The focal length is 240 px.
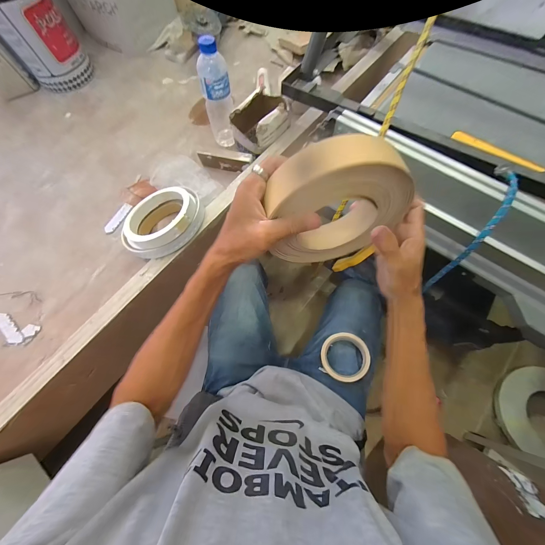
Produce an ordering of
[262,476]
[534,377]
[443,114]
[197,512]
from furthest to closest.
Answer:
1. [534,377]
2. [443,114]
3. [262,476]
4. [197,512]

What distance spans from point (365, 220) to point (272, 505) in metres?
0.30

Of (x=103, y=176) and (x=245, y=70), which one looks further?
(x=245, y=70)

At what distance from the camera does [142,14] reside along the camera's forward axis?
0.77 m

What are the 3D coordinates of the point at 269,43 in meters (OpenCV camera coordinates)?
(-0.011, -0.740, 0.774)

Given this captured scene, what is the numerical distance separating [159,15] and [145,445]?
121.0 centimetres

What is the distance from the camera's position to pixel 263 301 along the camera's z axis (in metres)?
0.59

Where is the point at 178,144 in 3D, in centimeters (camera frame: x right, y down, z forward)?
(-25.6, -34.9, 65.2)

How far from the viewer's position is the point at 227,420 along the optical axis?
13.23 inches

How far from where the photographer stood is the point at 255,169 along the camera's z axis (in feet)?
0.81

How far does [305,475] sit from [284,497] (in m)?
0.07

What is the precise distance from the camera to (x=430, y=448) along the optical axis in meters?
0.32

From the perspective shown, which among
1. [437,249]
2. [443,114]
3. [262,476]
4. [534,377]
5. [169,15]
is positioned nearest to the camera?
[262,476]

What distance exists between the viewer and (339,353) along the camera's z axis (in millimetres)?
523

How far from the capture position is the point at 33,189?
1.922ft

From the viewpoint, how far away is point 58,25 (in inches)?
25.58

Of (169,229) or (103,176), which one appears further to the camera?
(103,176)

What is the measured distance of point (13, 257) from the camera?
0.53 meters

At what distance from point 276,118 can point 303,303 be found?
1.807ft

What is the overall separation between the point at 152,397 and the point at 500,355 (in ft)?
3.19

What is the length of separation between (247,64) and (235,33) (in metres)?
0.17

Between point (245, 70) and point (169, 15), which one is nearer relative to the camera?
point (245, 70)

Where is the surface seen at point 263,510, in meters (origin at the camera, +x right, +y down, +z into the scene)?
(-0.008, 0.207, 0.208)
